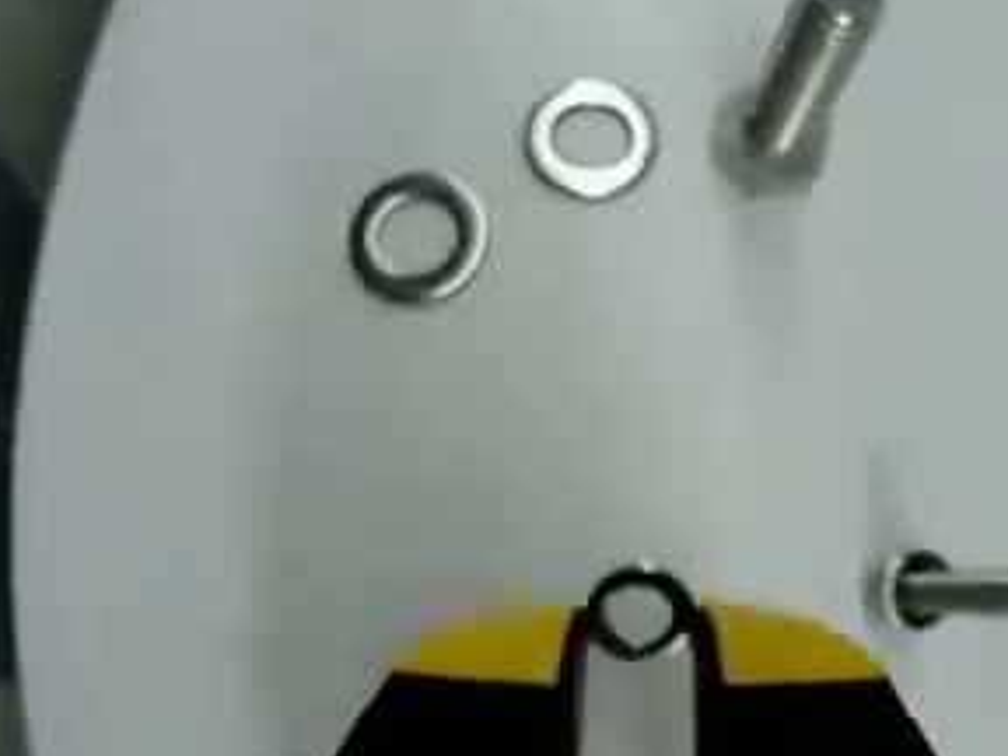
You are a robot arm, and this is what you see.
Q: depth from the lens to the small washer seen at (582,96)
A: 20 centimeters
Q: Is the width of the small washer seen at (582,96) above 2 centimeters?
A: Yes
